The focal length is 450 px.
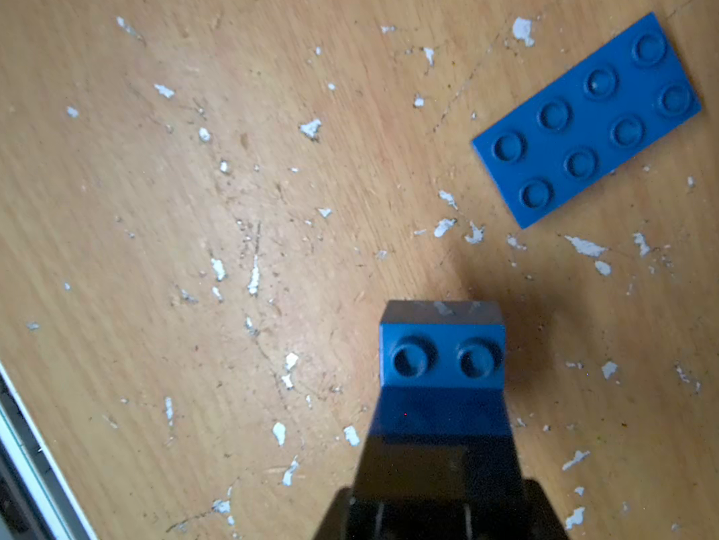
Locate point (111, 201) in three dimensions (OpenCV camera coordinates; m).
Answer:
(-0.087, -0.023, 0.174)

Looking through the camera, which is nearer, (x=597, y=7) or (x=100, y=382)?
(x=597, y=7)

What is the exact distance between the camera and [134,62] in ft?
0.528

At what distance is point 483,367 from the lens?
10.2 centimetres

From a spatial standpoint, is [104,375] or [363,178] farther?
[104,375]

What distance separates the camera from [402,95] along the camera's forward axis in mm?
146

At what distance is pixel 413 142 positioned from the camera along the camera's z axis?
149 mm

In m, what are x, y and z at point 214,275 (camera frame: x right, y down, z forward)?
(-0.051, 0.001, 0.173)

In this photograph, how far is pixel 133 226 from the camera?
17.5 cm

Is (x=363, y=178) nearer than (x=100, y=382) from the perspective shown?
Yes

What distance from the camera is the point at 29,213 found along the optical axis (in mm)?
181

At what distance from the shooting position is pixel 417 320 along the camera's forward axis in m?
0.107

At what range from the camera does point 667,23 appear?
0.412 ft

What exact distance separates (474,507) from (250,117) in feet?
0.432

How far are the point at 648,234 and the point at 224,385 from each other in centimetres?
16.3

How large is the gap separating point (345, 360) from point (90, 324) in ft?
0.322

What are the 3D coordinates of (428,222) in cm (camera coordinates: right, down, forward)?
(2.5, -1.6, 15.4)

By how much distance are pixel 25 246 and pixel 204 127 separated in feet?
0.270

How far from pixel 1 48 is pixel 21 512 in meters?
0.190

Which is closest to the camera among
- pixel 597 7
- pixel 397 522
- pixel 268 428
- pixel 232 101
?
pixel 397 522

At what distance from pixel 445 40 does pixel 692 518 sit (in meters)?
0.189

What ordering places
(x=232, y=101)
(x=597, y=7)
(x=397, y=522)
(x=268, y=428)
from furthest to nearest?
1. (x=268, y=428)
2. (x=232, y=101)
3. (x=597, y=7)
4. (x=397, y=522)

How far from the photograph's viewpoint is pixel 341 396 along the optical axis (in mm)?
175
